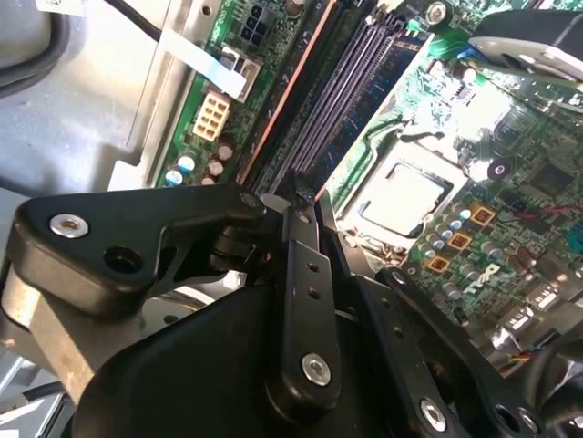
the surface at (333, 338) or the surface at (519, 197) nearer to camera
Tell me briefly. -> That would be the surface at (333, 338).
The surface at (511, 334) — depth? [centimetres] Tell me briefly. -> That's 24.3cm.
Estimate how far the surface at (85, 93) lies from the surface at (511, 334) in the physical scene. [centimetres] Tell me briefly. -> Around 29.5cm.
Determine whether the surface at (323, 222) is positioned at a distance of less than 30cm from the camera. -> yep
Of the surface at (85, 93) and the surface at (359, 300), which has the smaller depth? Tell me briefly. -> The surface at (359, 300) is the nearer one.
